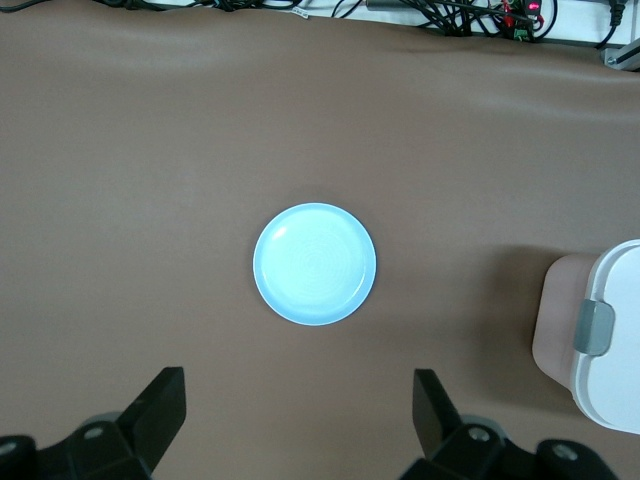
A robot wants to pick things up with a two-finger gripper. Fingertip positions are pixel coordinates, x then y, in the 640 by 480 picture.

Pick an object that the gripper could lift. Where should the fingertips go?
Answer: [[246, 265], [287, 264]]

